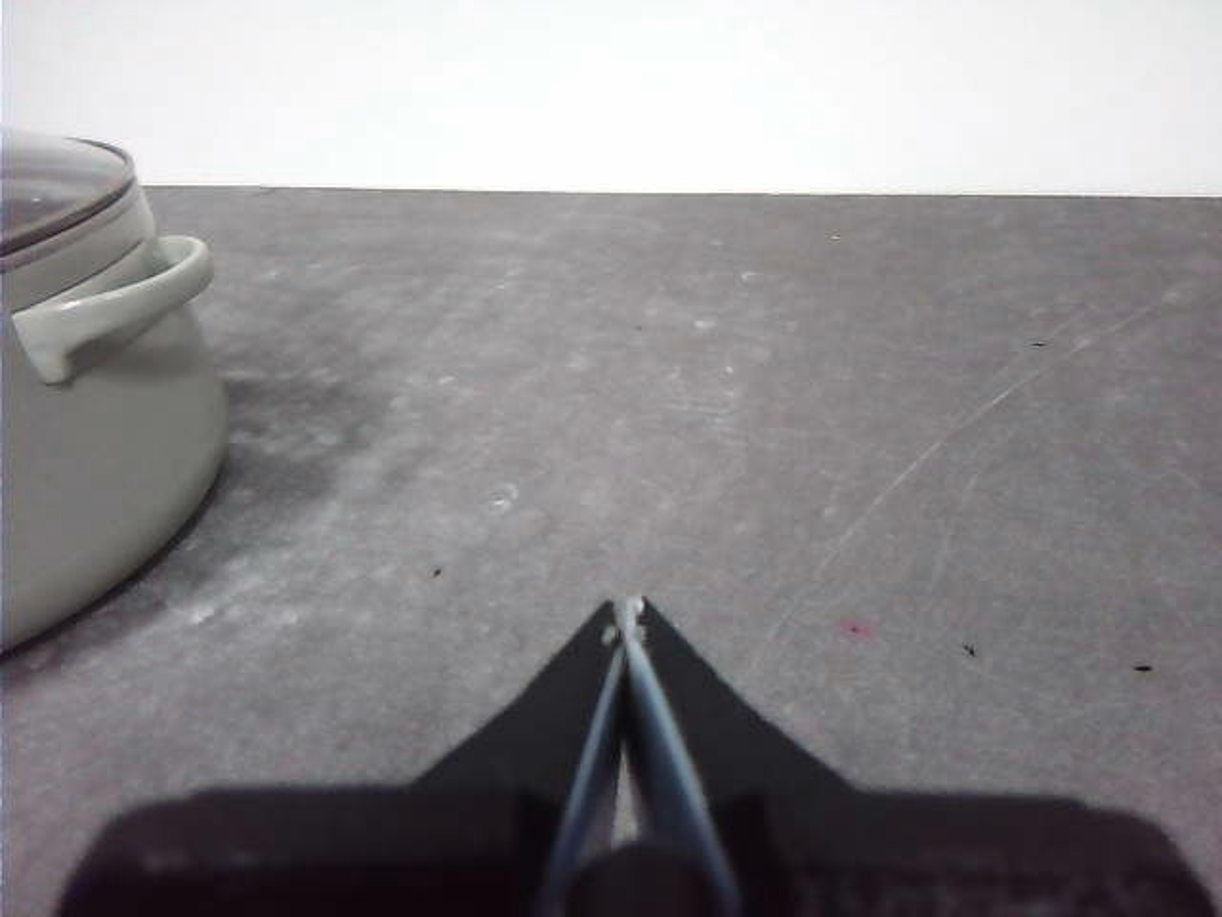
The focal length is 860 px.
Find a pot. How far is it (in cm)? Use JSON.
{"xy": [111, 386], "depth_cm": 29.5}
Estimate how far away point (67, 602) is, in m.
0.30
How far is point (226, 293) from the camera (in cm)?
60.3
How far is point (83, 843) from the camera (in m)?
0.24
